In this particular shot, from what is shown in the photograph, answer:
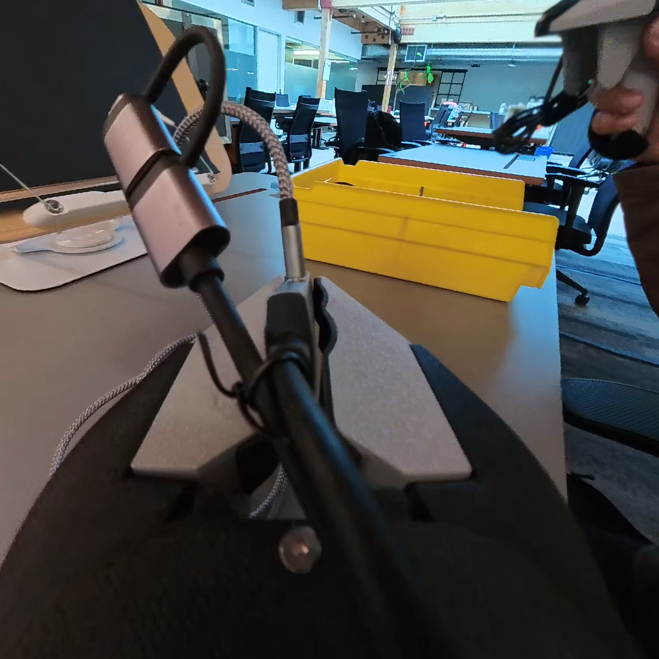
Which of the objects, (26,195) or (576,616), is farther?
(26,195)

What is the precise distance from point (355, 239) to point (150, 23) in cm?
36.8

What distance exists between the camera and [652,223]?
1.075 feet

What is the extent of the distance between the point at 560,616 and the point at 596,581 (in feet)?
0.036

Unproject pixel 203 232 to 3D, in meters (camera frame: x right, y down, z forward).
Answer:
(-0.028, -0.022, 0.071)

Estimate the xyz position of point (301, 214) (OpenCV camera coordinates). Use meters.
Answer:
(-0.036, -0.144, 0.408)

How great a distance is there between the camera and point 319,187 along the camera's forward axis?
38.0 centimetres

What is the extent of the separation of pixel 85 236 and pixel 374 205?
0.368 meters

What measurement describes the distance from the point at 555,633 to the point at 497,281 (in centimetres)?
38.5

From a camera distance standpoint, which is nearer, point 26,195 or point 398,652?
point 398,652

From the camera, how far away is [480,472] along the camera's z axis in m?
0.068

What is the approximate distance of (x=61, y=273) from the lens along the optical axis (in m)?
0.343

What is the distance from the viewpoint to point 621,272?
2758mm

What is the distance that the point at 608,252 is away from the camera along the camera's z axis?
10.268 feet

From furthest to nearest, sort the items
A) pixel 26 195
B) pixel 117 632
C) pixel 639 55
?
pixel 639 55, pixel 26 195, pixel 117 632

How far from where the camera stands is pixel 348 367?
0.088 meters

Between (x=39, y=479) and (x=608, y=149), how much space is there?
0.510m

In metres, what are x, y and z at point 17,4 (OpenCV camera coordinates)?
(-0.279, -0.291, 0.265)

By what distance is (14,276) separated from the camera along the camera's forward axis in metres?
0.330

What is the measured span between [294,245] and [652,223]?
1.226ft

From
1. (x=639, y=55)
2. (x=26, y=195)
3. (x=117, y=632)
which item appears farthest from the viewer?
(x=639, y=55)

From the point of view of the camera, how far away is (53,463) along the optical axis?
0.180 meters

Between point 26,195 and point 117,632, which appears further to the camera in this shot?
point 26,195
